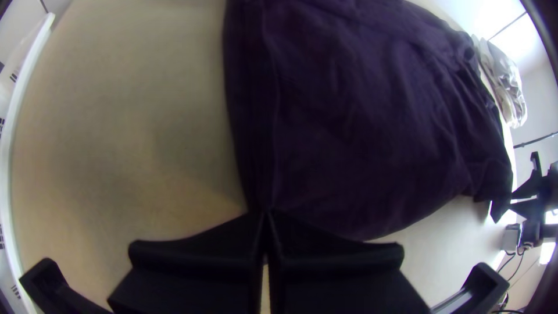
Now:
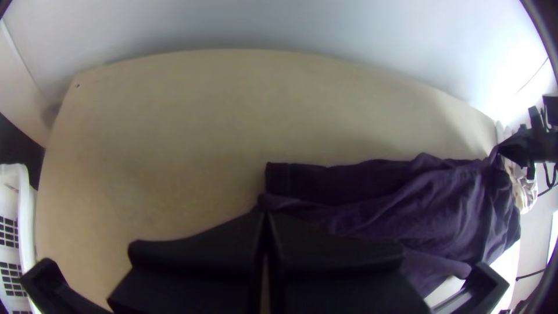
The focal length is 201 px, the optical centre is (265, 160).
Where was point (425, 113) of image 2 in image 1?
out of view
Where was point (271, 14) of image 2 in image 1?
out of view
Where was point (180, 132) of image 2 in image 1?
out of view
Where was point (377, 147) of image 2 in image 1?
out of view
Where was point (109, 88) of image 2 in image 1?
out of view
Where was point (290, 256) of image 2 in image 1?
on the gripper
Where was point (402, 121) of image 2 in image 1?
out of view
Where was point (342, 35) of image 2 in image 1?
out of view
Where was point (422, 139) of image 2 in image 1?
out of view
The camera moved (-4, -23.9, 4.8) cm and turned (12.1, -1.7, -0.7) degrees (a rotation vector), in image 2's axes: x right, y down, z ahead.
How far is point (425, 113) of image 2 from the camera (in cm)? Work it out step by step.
Match in image 1: out of view, so can't triangulate
Depth by eye ≈ 22.7 cm
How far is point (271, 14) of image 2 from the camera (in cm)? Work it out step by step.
Match in image 1: out of view, so can't triangulate
Depth by eye ≈ 25.4 cm
